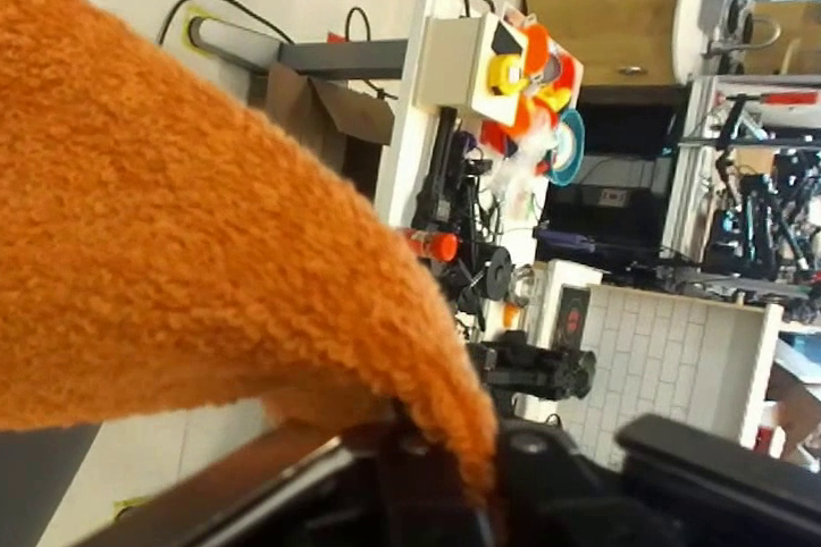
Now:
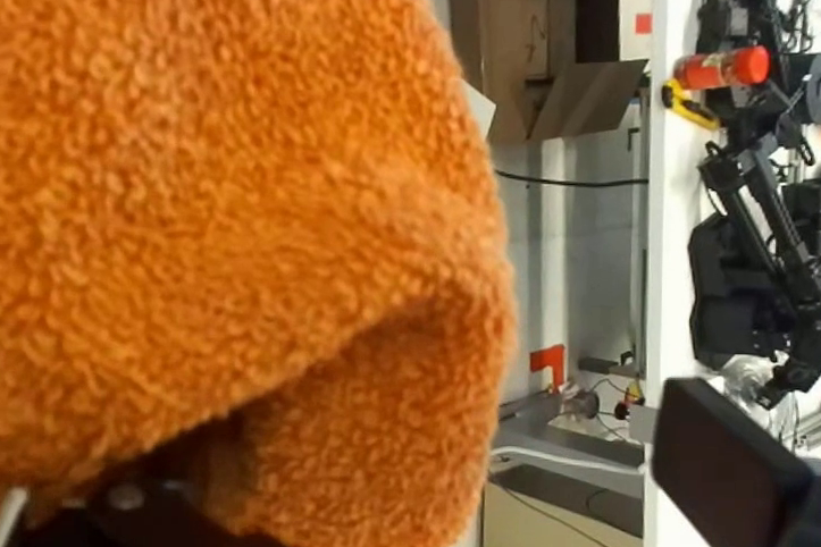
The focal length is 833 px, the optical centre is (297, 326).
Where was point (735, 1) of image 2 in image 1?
[443, 195]
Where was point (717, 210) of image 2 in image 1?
hidden
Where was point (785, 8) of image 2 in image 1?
[485, 206]
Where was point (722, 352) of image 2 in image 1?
hidden
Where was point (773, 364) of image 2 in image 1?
hidden
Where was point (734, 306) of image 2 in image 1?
hidden
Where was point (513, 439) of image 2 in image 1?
hidden
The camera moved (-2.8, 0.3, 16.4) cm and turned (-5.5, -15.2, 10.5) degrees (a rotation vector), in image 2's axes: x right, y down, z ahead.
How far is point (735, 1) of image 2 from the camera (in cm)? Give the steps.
Match in image 1: (443, 195)
Lens distortion: small
Without the rotation = (443, 195) rotated by (5.5, 15.2, -10.5) degrees = (655, 48)
Parallax in x = 655 - 735 = -80 px
Pixels from centre = 655 - 297 = 358 px
Depth = (focal length * move right - pixels from centre * move ahead) / parallax = (833 * (-2.8) - 358 * 16.4) / (-80) = (-2332.4 - 5871.2) / (-80) = -8203.6 / (-80) = 102.5 cm
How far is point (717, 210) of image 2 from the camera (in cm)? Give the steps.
Match in image 1: hidden, so can't triangulate
Depth: about 113.5 cm
